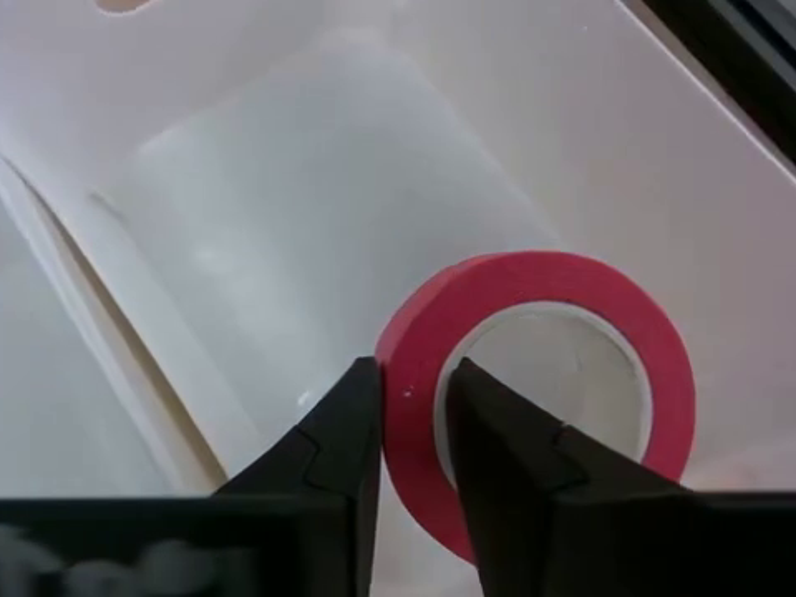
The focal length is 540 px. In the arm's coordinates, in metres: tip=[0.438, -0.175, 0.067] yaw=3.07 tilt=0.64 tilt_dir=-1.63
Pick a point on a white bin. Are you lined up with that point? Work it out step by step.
White bin: pixel (340, 150)
Spot straight below the gripper: (424, 392)
Offset right in the picture ≈ -0.024 m
Offset up in the picture ≈ 0.097 m
Picture right, in the arm's axes = (cos(yaw), sin(yaw)) = (cos(3.07), sin(3.07)) = (-0.997, 0.072)
Picture up, in the arm's axes = (-sin(yaw), cos(yaw)) = (-0.072, -0.997)
Move = offset right · picture right + offset up · picture up = -0.024 · (-0.997, 0.072) + 0.097 · (-0.072, -0.997) = (0.017, -0.098) m
New position = tip + move = (0.438, -0.175) + (0.017, -0.098) = (0.455, -0.273) m
Distance to move = √(0.017² + (-0.098)²) = 0.099 m
Lined up (within 0.02 m)? 0.099 ≥ 0.02, so no
